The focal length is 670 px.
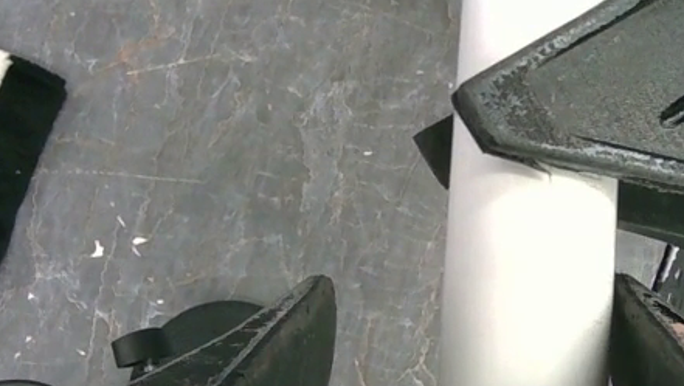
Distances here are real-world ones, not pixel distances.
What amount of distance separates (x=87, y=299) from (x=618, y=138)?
16.12 inches

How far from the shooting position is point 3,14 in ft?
1.651

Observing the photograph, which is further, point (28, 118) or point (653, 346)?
point (28, 118)

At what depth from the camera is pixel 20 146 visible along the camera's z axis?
0.463 m

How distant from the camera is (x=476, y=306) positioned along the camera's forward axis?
115 millimetres

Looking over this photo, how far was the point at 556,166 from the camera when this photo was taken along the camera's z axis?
4.40 inches

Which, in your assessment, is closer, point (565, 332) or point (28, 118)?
point (565, 332)

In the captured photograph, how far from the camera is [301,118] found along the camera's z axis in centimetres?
48.2

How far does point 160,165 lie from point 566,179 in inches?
15.55

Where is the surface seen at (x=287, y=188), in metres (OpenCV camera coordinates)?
(-0.034, -0.003, 0.471)

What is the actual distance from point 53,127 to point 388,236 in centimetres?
23.0

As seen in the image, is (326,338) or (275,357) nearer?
(275,357)

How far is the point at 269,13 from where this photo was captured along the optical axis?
501 mm

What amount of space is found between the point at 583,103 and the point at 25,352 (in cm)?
42.6

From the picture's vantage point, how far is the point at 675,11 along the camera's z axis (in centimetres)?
11.1

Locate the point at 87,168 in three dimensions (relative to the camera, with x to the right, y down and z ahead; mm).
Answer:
(-161, -16, 477)

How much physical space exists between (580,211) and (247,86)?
1.301ft

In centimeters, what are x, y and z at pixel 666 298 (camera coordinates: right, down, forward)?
(23.0, 7.5, 44.3)

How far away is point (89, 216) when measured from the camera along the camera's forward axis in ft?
1.540

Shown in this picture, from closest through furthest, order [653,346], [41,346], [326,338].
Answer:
[653,346]
[326,338]
[41,346]

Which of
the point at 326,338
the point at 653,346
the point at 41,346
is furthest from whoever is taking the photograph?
the point at 41,346

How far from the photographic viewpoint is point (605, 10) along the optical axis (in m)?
0.110
